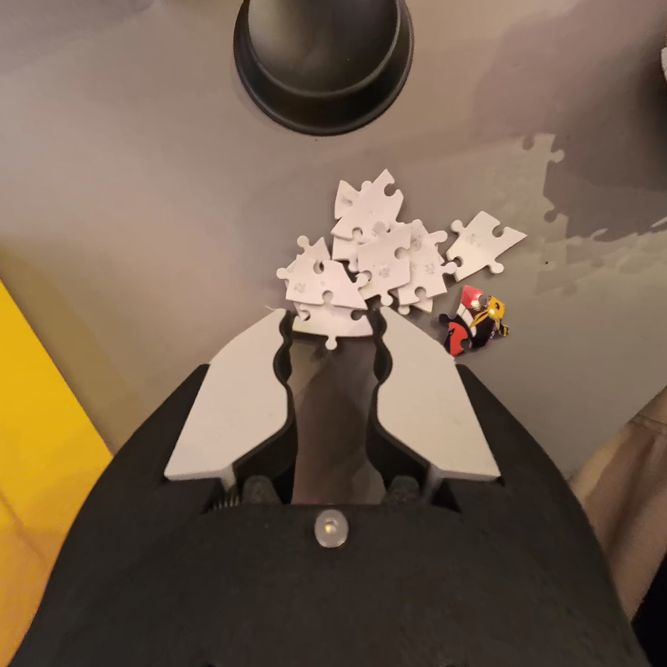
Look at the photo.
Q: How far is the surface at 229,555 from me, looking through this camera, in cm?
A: About 4.6 cm from the camera.
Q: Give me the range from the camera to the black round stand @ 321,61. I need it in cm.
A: 13.2 cm from the camera.
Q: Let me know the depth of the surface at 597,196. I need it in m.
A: Depth: 0.144 m.
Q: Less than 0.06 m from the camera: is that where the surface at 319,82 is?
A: no
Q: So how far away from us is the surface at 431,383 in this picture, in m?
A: Around 0.084 m.
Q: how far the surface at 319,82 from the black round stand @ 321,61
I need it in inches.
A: Approximately 0.4 in.
